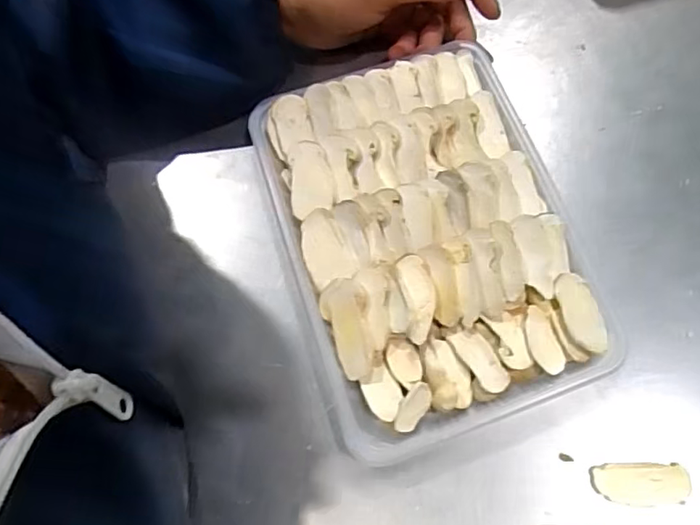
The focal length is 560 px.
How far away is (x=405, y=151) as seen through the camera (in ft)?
1.113

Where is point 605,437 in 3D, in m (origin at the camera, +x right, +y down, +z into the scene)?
(0.141, 0.097, 0.297)

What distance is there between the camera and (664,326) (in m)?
0.311

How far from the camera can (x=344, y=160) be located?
0.343 metres

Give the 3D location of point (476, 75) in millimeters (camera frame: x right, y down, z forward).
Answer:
(84, -125, 361)

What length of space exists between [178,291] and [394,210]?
0.464 feet

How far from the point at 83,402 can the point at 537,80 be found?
327 millimetres

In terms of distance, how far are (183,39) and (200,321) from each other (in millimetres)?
171

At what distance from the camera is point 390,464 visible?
309 mm

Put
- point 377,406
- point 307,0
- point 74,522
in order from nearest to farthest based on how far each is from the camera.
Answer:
point 74,522
point 377,406
point 307,0

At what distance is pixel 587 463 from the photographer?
294 millimetres

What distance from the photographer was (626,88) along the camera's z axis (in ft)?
1.194

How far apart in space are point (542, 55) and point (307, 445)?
30.2 centimetres

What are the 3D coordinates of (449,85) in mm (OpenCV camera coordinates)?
(65, -115, 356)

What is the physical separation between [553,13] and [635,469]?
12.20 inches

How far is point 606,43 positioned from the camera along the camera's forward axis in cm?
37.8

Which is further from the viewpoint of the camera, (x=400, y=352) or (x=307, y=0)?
(x=307, y=0)

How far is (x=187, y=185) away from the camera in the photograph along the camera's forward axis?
0.683 m

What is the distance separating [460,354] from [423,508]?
8.3cm

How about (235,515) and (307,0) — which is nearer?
(235,515)

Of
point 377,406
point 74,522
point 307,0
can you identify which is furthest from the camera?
point 307,0

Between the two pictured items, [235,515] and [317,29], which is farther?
[317,29]

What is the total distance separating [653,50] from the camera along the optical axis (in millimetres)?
366
